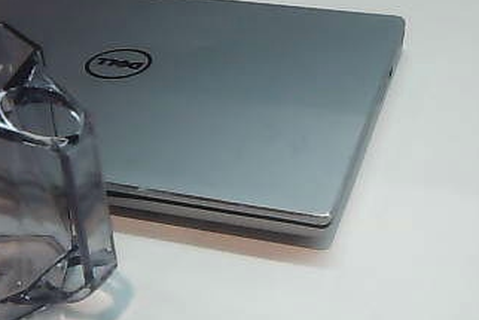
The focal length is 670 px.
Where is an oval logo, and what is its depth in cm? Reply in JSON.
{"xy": [119, 61], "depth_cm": 41.7}
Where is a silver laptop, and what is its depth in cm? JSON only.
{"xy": [235, 109], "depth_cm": 37.0}
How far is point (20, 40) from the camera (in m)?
0.250
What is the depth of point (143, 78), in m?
0.400
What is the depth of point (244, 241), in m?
0.314
